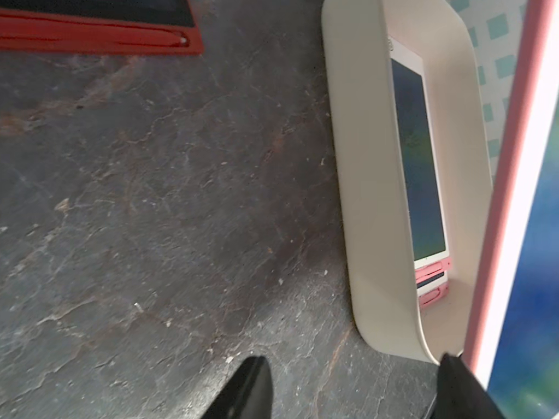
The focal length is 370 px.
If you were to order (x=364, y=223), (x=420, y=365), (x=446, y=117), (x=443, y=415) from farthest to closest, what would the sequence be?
1. (x=446, y=117)
2. (x=420, y=365)
3. (x=364, y=223)
4. (x=443, y=415)

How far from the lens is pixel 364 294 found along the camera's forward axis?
1.106 ft

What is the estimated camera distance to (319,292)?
32.8 centimetres

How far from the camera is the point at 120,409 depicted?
0.672 feet

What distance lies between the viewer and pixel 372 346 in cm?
34.5

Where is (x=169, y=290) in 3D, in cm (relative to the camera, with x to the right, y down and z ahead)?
(-6.4, 4.6, 23.5)

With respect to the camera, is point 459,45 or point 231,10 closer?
point 231,10

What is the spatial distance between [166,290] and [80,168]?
7.8cm

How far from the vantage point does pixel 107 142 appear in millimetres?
228

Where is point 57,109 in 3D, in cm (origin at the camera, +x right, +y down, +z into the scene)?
(-11.1, -4.8, 21.4)

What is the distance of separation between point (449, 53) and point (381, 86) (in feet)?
0.767

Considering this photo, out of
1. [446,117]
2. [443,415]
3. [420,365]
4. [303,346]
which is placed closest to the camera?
[443,415]

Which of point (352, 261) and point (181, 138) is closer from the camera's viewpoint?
point (181, 138)

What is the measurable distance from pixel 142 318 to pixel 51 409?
0.053 m

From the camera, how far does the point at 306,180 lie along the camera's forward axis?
344mm

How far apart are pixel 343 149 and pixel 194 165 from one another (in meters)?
0.158

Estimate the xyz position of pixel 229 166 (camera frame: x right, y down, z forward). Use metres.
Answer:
(-0.034, -0.030, 0.286)

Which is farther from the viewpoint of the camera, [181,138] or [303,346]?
[303,346]

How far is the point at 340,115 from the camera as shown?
0.364m

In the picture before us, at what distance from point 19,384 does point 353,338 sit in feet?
0.831

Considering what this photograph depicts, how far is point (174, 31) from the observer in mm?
272

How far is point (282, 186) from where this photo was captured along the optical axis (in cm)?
32.1

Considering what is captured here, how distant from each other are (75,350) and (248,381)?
143 mm
